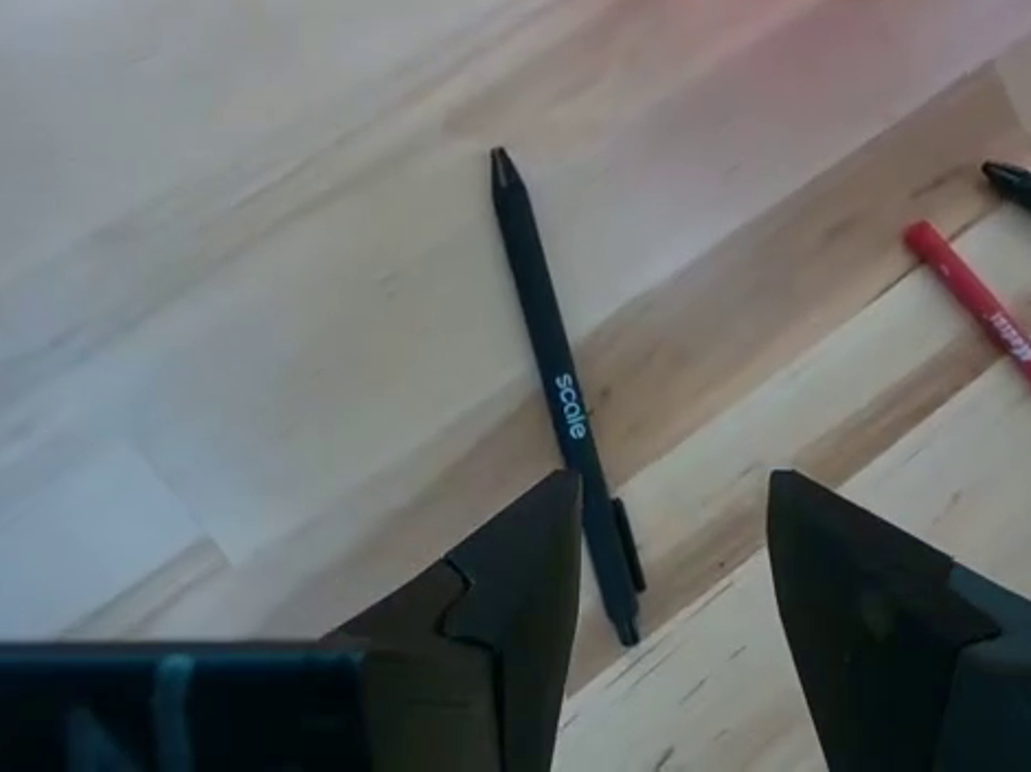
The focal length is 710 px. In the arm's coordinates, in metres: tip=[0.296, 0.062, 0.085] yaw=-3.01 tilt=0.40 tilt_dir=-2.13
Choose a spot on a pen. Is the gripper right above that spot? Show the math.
Pen: at (564, 400)
Spot straight below the gripper: (572, 438)
Gap right in the image ~ -0.002 m
Gap up in the image ~ 0.011 m
Image right, in the arm's axes = (cos(yaw), sin(yaw)) = (cos(-3.01), sin(-3.01)) = (-0.991, -0.131)
Image up, in the arm's axes = (-sin(yaw), cos(yaw)) = (0.131, -0.991)
Move = gap right * image right + gap up * image up = -0.002 * (-0.991, -0.131) + 0.011 * (0.131, -0.991) = (0.003, -0.011) m
Target = tip + move = (0.296, 0.062) + (0.003, -0.011) = (0.299, 0.051) m
Distance to move = sqrt(0.003**2 + (-0.011)**2) = 0.011 m
Lined up (within 0.02 m)? 0.011 < 0.02, so yes
